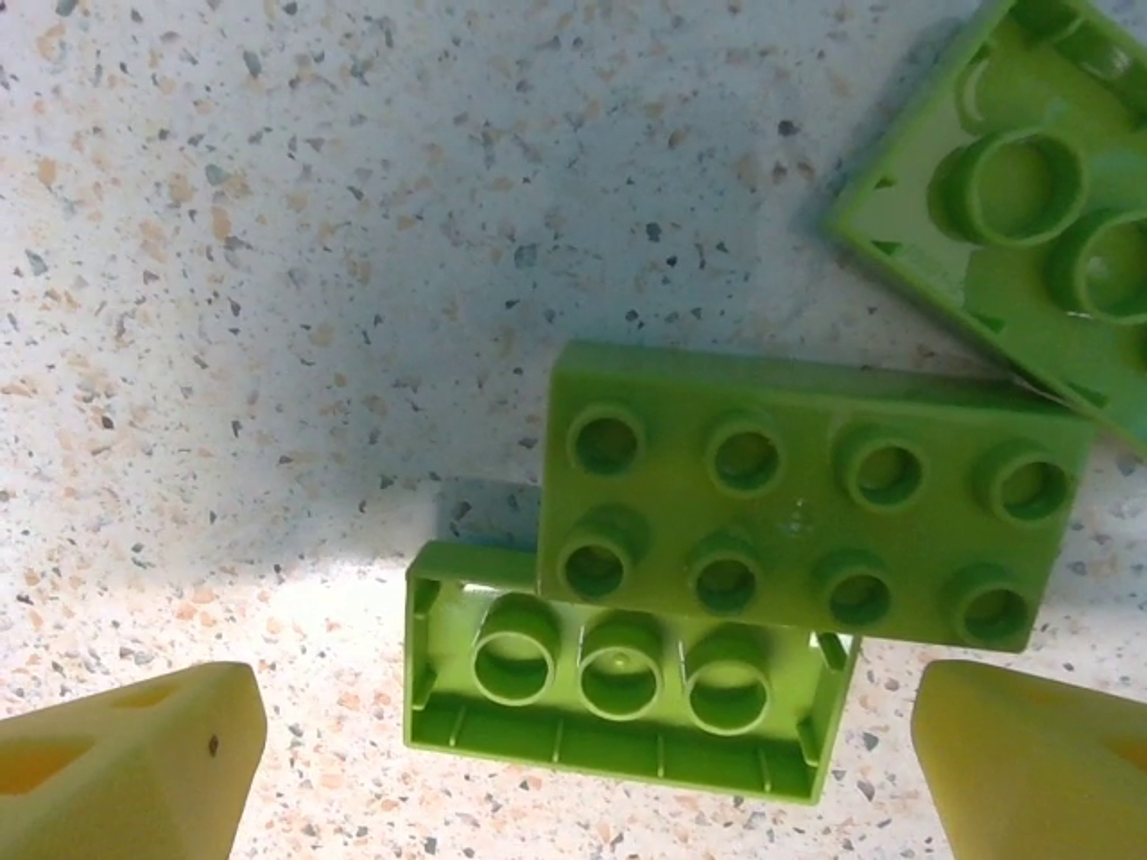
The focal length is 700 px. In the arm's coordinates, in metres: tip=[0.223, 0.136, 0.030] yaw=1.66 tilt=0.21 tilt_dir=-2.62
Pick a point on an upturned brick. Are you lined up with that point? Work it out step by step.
Upturned brick: pixel (628, 672)
Going straight down, the gripper lands at: (594, 643)
Offset right in the image ≈ 0.005 m
Offset up in the image ≈ -0.008 m
Image right, in the arm's axes = (cos(yaw), sin(yaw)) = (cos(1.66), sin(1.66)) = (-0.089, 0.996)
Image up, in the arm's axes = (-sin(yaw), cos(yaw)) = (-0.996, -0.089)
Move = offset right × image right + offset up × image up = 0.005 × (-0.089, 0.996) + (-0.008) × (-0.996, -0.089) = (0.008, 0.006) m
Goal = tip + move = (0.223, 0.136) + (0.008, 0.006) = (0.231, 0.142) m
Distance to move = √(0.008² + 0.006²) = 0.010 m
Lined up (within 0.02 m)? 0.010 < 0.02, so yes
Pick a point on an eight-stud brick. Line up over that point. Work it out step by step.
Eight-stud brick: pixel (807, 493)
Going straight down, the gripper lands at: (594, 643)
Offset right in the image ≈ 0.027 m
Offset up in the image ≈ 0.029 m
Image right, in the arm's axes = (cos(yaw), sin(yaw)) = (cos(1.66), sin(1.66)) = (-0.089, 0.996)
Image up, in the arm's axes = (-sin(yaw), cos(yaw)) = (-0.996, -0.089)
Move = offset right × image right + offset up × image up = 0.027 × (-0.089, 0.996) + 0.029 × (-0.996, -0.089) = (-0.031, 0.024) m
Goal = tip + move = (0.223, 0.136) + (-0.031, 0.024) = (0.192, 0.160) m
Distance to move = √((-0.031)² + 0.024²) = 0.039 m
Already lined up (within 0.02 m)? 0.039 ≥ 0.02, so no
